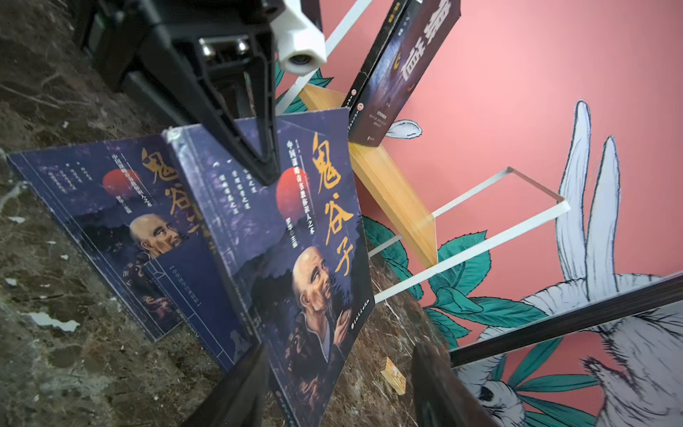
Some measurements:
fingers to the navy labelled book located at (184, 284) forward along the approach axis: 14.2 centimetres
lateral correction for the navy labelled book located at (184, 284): left
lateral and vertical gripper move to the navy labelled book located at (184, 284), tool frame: left 16.3 centimetres / down 8.6 centimetres
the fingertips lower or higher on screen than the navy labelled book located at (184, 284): lower
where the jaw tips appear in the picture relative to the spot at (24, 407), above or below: above
